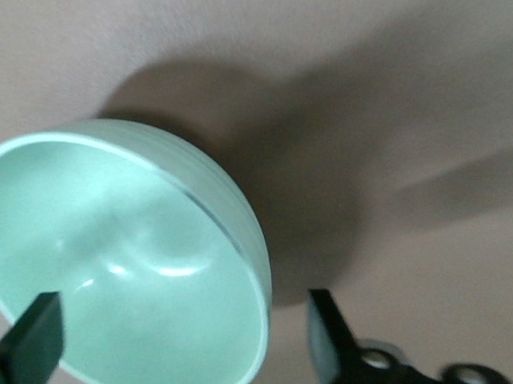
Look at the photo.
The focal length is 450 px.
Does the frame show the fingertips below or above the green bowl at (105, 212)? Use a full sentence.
The fingertips appear below the green bowl at (105, 212) in the frame.
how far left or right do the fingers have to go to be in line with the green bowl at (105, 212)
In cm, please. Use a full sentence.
The TCP must translate sideways to align with the green bowl, by 4.0 cm left.
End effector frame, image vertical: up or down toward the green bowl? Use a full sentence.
Pointing the TCP at the green bowl means moving it in the image up.
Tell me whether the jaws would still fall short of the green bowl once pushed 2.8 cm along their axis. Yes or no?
yes
